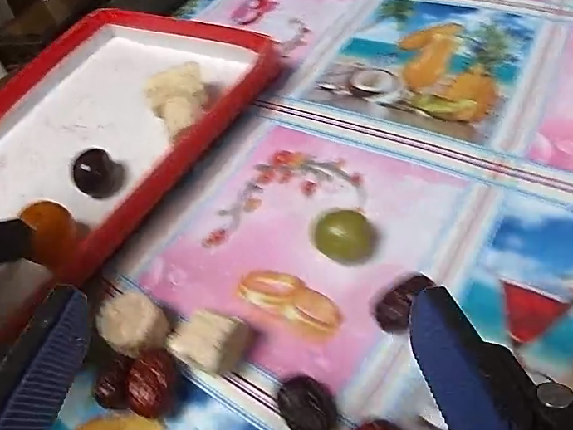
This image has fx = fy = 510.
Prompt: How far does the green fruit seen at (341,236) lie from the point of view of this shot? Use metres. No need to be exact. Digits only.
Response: 0.22

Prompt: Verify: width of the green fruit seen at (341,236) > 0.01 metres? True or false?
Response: True

